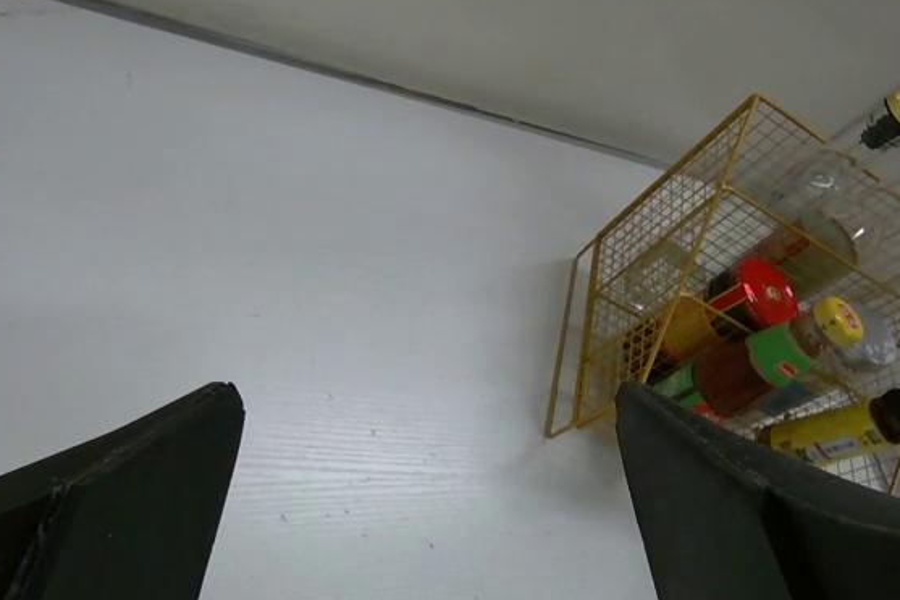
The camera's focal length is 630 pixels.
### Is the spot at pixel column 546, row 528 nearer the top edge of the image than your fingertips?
no

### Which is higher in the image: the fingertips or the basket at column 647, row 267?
the basket at column 647, row 267

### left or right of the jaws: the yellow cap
right

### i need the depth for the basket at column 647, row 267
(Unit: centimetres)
55.0 cm

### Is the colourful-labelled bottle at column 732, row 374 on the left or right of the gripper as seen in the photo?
right

